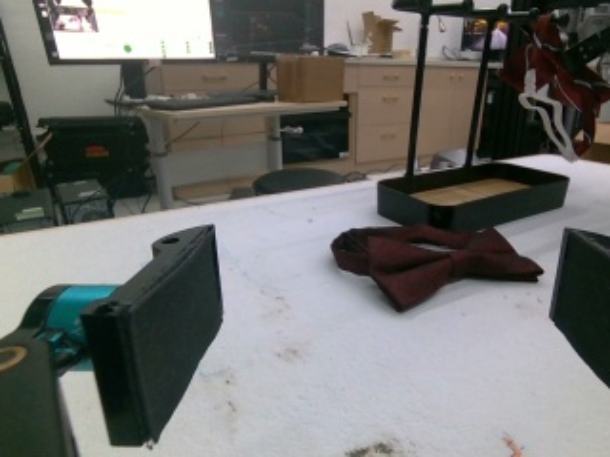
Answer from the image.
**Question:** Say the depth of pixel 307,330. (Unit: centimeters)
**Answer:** 23.0

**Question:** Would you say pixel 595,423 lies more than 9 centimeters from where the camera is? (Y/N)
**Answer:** Y.

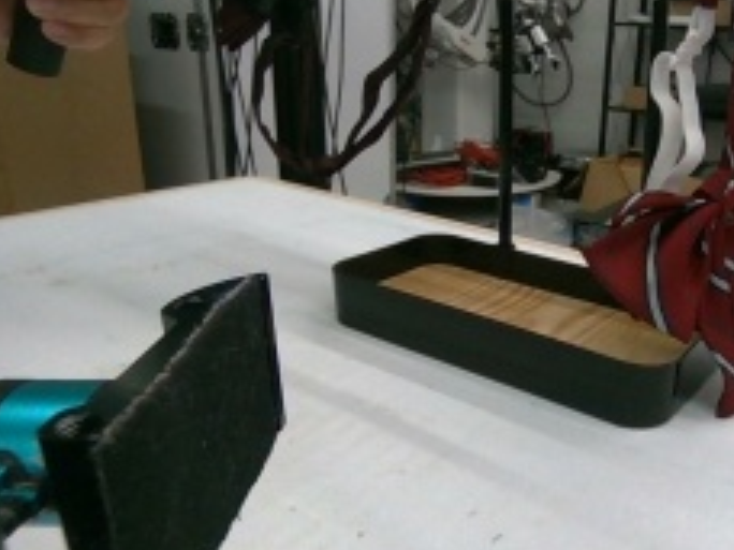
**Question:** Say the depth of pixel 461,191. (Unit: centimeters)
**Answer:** 288.0

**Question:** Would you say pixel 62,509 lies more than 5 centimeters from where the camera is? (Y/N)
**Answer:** Y.

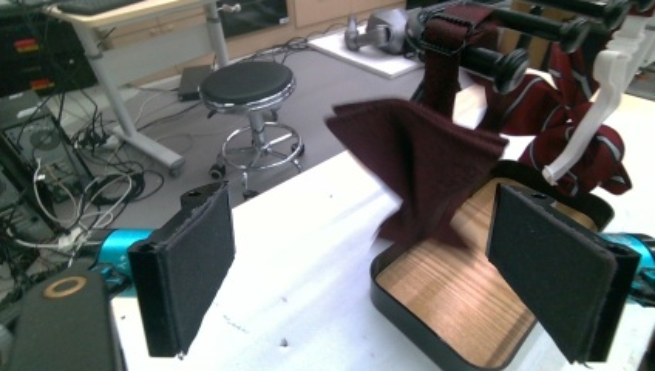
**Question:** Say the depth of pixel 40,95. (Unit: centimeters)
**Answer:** 204.1

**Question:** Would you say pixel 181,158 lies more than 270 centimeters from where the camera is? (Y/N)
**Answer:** N.

